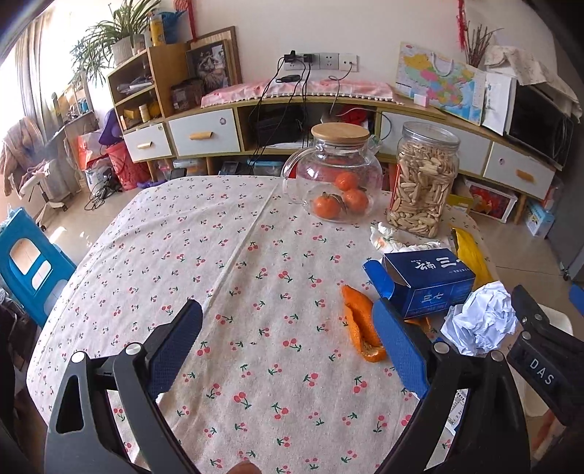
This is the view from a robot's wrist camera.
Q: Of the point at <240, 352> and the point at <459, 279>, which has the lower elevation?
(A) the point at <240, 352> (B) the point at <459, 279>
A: A
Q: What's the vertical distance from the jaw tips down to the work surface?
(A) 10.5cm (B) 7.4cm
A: A
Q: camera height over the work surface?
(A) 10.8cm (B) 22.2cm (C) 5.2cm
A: B
